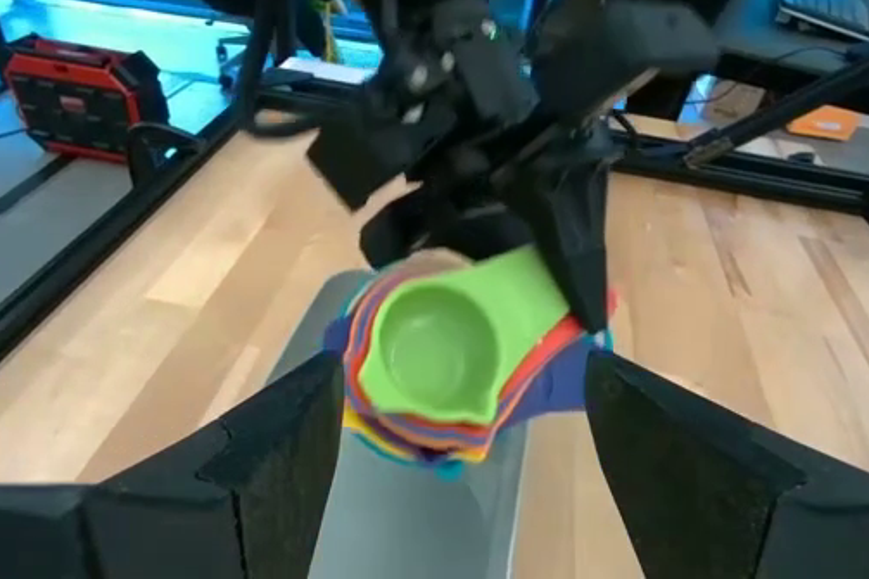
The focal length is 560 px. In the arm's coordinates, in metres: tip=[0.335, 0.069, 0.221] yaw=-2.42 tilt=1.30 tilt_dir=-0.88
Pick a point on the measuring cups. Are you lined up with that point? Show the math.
Measuring cups: at (437, 353)
Spot straight below the gripper: below the picture
Gap right in the picture ≈ 0.008 m
Gap up in the picture ≈ 0.086 m
Picture right, in the arm's axes = (cos(yaw), sin(yaw)) = (cos(-2.42), sin(-2.42)) = (-0.751, -0.661)
Picture up, in the arm's axes = (-sin(yaw), cos(yaw)) = (0.661, -0.751)
Move = gap right × picture right + gap up × picture up = 0.008 × (-0.751, -0.661) + 0.086 × (0.661, -0.751) = (0.051, -0.070) m
Target = tip + move = (0.335, 0.069) + (0.051, -0.070) = (0.386, -0.001) m
Distance to move = √(0.051² + (-0.070)²) = 0.087 m
Lined up (within 0.02 m)? 0.087 ≥ 0.02, so no
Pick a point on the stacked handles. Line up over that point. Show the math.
Stacked handles: at (555, 299)
Spot straight below the gripper: below the picture
Gap right in the picture ≈ 0.059 m
Gap up in the picture ≈ 0.114 m
Picture right, in the arm's axes = (cos(yaw), sin(yaw)) = (cos(-2.42), sin(-2.42)) = (-0.751, -0.661)
Picture up, in the arm's axes = (-sin(yaw), cos(yaw)) = (0.661, -0.751)
Move = gap right × picture right + gap up × picture up = 0.059 × (-0.751, -0.661) + 0.114 × (0.661, -0.751) = (0.031, -0.125) m
Target = tip + move = (0.335, 0.069) + (0.031, -0.125) = (0.366, -0.056) m
Distance to move = √(0.031² + (-0.125)²) = 0.129 m
Lined up to begin with (within 0.02 m)? 0.129 ≥ 0.02, so no
